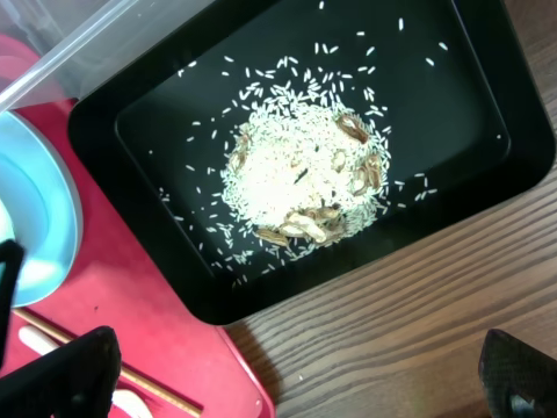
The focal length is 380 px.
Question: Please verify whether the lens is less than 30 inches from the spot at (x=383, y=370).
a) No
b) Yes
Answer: b) Yes

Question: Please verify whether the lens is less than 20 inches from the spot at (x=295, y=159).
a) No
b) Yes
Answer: b) Yes

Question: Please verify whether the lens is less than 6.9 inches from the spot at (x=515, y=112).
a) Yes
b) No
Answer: b) No

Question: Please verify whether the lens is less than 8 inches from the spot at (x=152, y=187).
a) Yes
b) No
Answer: b) No

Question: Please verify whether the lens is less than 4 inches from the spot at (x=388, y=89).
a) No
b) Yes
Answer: a) No

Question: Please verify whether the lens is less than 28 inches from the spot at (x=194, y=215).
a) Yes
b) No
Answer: a) Yes

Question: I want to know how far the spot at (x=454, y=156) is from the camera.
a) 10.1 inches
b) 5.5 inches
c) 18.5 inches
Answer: a) 10.1 inches

